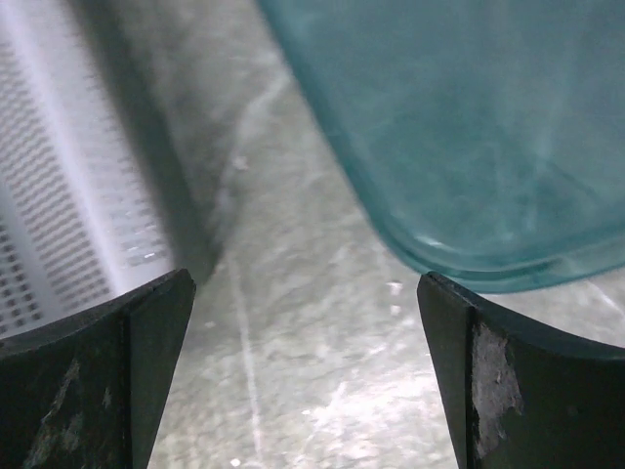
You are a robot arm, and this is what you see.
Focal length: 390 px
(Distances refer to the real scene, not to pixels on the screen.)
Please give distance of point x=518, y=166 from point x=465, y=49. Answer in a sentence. The 3D distance between point x=518, y=166 and point x=465, y=49 comes to 77 mm.
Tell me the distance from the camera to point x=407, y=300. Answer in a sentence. Point x=407, y=300 appears at a camera distance of 264 mm.
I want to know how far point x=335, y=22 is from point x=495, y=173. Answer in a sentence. The real-world distance between point x=335, y=22 and point x=495, y=173 is approximately 142 mm.
